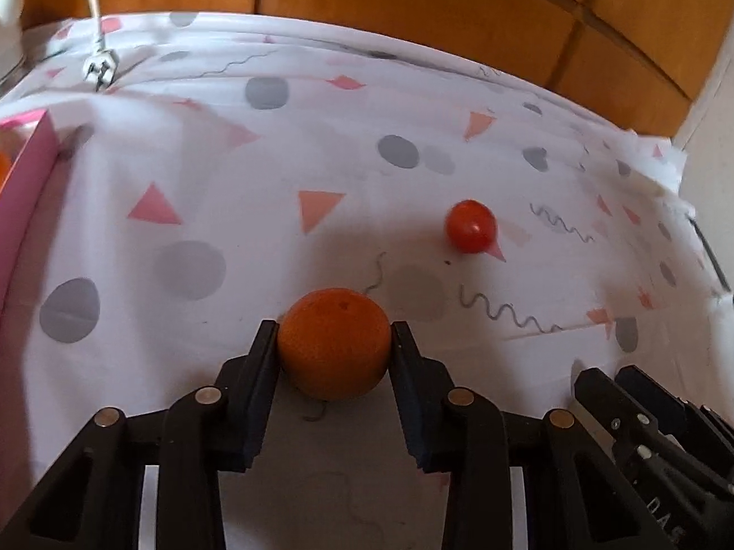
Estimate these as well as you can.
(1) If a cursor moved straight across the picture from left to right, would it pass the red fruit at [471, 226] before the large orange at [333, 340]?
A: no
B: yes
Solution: A
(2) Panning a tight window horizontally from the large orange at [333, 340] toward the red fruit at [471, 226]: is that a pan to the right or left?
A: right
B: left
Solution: A
